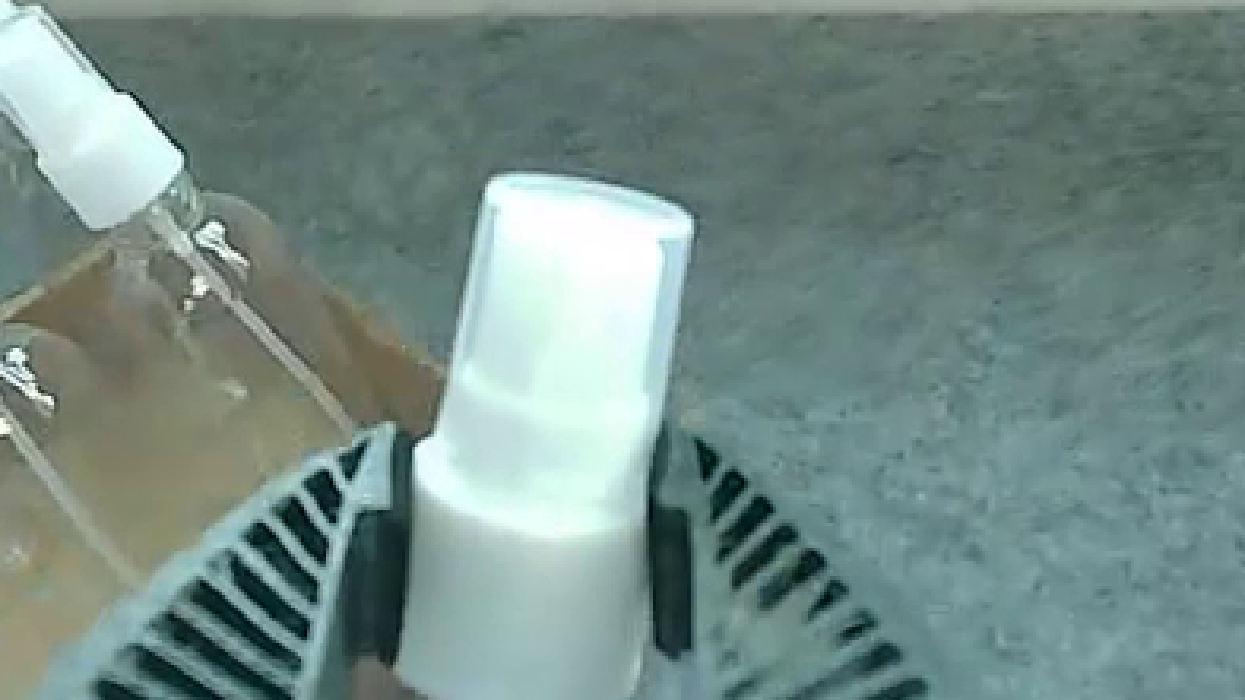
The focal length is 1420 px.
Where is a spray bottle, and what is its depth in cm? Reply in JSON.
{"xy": [530, 606], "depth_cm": 11.7}
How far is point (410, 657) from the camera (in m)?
0.121
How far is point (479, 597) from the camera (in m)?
0.118
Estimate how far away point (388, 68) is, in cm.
48.6
